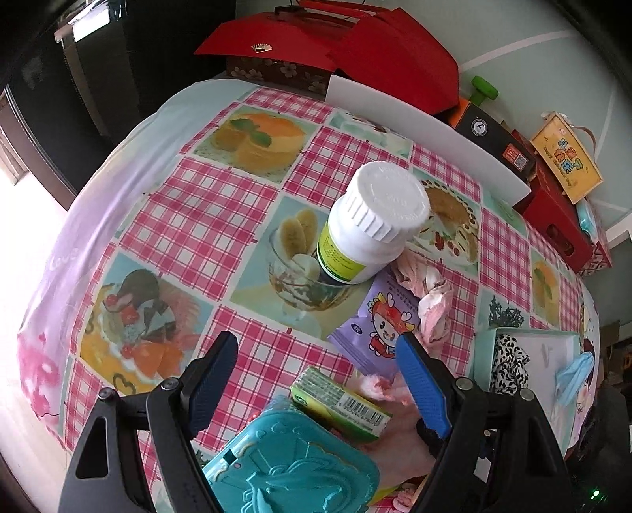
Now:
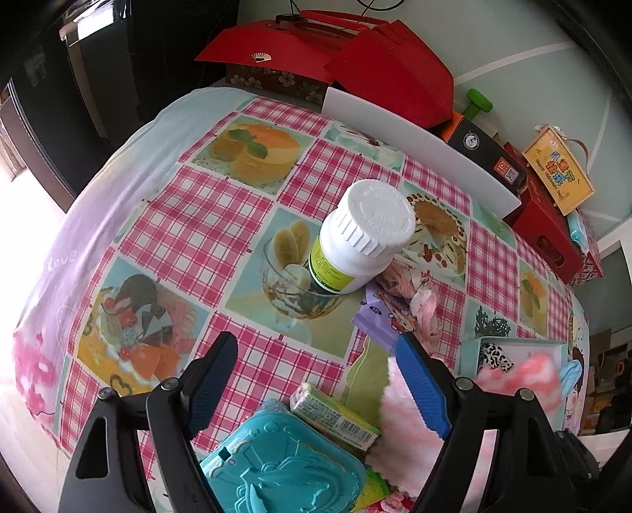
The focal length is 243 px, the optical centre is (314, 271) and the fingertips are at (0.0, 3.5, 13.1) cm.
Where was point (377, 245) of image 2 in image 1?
[390, 229]
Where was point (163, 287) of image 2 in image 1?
[165, 281]
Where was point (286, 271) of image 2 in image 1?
[293, 261]
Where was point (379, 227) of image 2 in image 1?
[391, 210]
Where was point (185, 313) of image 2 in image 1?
[188, 307]
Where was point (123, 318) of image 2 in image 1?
[124, 315]
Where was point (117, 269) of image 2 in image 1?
[118, 265]
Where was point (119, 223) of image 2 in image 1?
[119, 218]
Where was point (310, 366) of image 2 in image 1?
[320, 360]
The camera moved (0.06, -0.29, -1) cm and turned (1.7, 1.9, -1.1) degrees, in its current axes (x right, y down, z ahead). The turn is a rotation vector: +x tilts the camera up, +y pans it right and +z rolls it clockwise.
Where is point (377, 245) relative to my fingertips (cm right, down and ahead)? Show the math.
Match in image 1: (390, 229)
Lens distortion: small
Without the rotation = (390, 229) rotated by (-1.7, -1.9, 1.1) degrees = (382, 238)
Shift in y = 238 - 245 = -7 px, too small to triangulate
Depth ~ 13.6 cm
Right of the camera = (x - centre x) * depth / focal length = (377 - 314) * 13.6 / 243 = 3.5 cm
Down from the camera = (y - centre y) * depth / focal length = (245 - 271) * 13.6 / 243 = -1.5 cm
From the fingertips = (right, down, depth) - fingertips = (3.5, -1.5, 13.6) - (0.0, 3.5, 13.1) = (3.5, -5.0, 0.5) cm
Between the fingers? no
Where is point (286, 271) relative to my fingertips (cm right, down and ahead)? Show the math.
Match in image 1: (293, 261)
Lens distortion: small
Without the rotation = (293, 261) rotated by (-1.7, -1.9, 1.1) degrees = (285, 268)
Shift in y = 268 - 271 = -3 px, too small to triangulate
Depth ~ 22.2 cm
Right of the camera = (x - centre x) * depth / focal length = (286 - 314) * 22.2 / 243 = -2.6 cm
Down from the camera = (y - centre y) * depth / focal length = (271 - 271) * 22.2 / 243 = 0.0 cm
From the fingertips = (right, down, depth) - fingertips = (-2.6, 0.0, 22.2) - (0.0, 3.5, 13.1) = (-2.6, -3.5, 9.1) cm
Between the fingers? no
